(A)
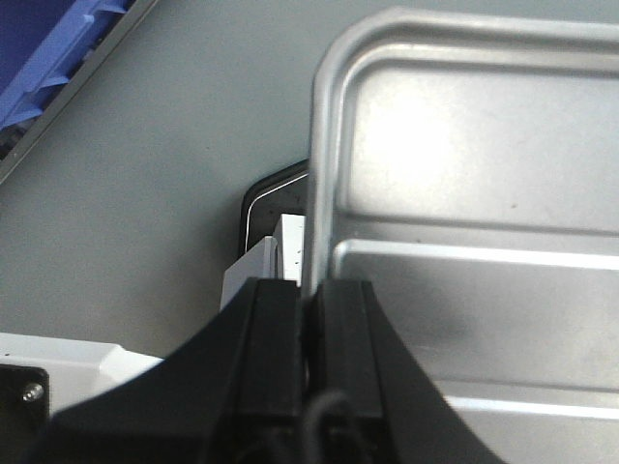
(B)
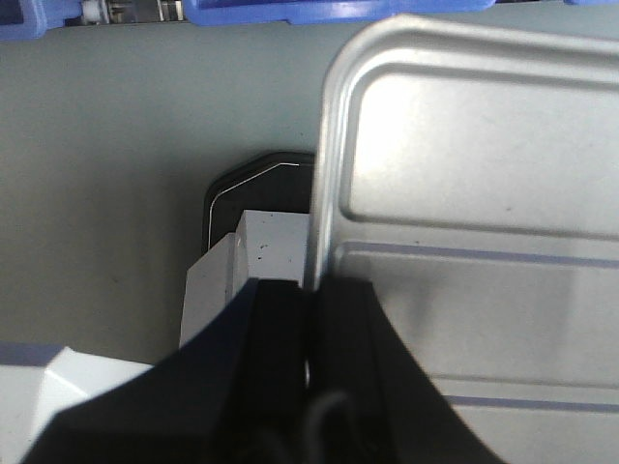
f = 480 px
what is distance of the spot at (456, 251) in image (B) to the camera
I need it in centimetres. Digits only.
13.6
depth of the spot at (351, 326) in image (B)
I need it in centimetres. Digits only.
9.9
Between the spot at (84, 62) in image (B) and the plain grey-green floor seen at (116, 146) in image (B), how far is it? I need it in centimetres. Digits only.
16.6
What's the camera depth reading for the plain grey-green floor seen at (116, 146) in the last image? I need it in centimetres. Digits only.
92.4
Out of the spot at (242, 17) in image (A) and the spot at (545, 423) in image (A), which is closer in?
spot at (545, 423) in image (A)
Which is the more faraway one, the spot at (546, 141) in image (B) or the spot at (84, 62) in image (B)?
spot at (84, 62) in image (B)
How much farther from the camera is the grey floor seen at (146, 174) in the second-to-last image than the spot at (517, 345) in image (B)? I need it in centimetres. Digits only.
81.2
